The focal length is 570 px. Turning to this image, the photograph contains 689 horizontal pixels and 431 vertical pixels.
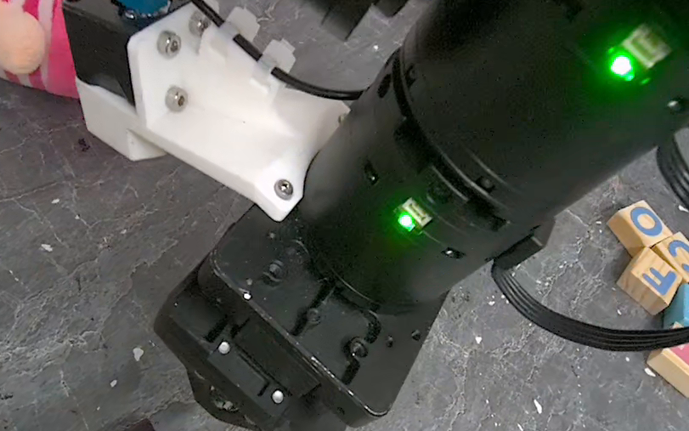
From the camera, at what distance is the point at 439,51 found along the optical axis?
0.123 metres

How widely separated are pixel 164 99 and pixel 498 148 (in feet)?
0.329

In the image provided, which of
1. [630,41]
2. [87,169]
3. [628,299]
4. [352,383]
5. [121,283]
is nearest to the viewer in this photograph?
[630,41]

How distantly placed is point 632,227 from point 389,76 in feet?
1.010

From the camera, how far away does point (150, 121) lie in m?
0.169

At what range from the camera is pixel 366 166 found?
0.144 meters

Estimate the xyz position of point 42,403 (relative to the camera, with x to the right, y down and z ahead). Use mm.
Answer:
(-128, 75, 235)

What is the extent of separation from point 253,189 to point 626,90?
0.330ft

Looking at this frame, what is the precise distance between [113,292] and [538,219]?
0.695 feet

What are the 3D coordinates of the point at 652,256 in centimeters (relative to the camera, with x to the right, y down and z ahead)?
(20.2, 2.6, 37.2)

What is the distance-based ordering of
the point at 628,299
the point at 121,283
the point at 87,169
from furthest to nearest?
1. the point at 628,299
2. the point at 87,169
3. the point at 121,283

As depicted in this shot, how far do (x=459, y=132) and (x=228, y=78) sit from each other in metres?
0.081

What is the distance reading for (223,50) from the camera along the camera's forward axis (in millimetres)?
175

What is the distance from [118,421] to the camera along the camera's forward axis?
23.9 centimetres

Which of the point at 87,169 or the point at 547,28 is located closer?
the point at 547,28

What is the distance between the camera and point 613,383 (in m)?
0.321

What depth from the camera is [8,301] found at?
25.7 centimetres

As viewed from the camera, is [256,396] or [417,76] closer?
[417,76]

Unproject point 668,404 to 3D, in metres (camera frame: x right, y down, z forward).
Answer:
(0.189, 0.104, 0.324)

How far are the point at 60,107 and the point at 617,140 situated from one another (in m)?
0.306

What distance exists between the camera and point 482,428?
0.929 ft

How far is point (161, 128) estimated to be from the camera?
0.169 metres
